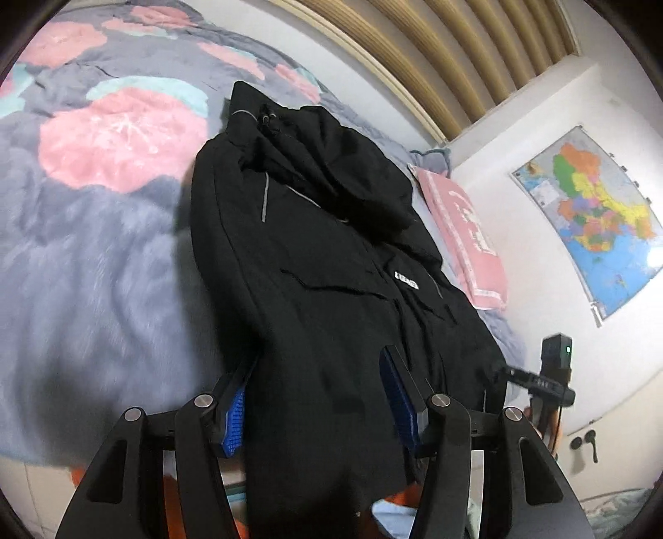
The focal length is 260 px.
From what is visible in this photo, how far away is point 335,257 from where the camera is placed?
23.8 cm

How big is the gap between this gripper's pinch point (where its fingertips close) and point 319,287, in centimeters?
7.9

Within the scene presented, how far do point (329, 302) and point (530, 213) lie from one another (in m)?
1.25

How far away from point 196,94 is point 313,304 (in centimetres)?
36.0

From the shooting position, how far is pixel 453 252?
82.4cm

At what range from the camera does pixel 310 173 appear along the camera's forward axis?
0.908 ft

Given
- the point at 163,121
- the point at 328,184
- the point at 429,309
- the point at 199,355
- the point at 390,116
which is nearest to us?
the point at 199,355

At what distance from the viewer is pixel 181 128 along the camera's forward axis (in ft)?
0.68

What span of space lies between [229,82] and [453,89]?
3.516 ft

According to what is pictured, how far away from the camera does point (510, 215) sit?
0.97m

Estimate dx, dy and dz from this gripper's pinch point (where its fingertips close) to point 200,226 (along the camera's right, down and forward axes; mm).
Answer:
(-70, -68, 3)

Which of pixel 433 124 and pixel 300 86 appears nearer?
pixel 300 86

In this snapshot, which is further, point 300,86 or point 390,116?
point 390,116

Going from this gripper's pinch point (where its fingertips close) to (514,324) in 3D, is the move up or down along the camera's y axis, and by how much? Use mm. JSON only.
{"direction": "down", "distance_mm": 134}

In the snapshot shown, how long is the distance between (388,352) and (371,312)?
0.409 ft

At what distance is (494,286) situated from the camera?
2.648ft

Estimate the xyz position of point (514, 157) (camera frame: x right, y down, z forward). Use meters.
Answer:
(1.006, -0.666, 0.965)

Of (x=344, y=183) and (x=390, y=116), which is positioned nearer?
(x=344, y=183)

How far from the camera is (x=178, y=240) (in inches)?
6.00

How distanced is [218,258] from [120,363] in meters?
0.08

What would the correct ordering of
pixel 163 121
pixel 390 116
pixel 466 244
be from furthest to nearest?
pixel 390 116 → pixel 466 244 → pixel 163 121

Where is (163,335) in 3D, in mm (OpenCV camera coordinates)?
(-87, 28, 119)

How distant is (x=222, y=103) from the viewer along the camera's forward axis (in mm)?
311

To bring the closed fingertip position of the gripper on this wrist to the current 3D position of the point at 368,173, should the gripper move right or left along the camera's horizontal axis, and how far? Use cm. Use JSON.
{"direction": "right", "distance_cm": 5.5}

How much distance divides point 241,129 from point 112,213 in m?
0.17

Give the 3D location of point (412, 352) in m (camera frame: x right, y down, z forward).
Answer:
(0.095, 0.074, 0.259)

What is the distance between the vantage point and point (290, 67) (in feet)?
2.28
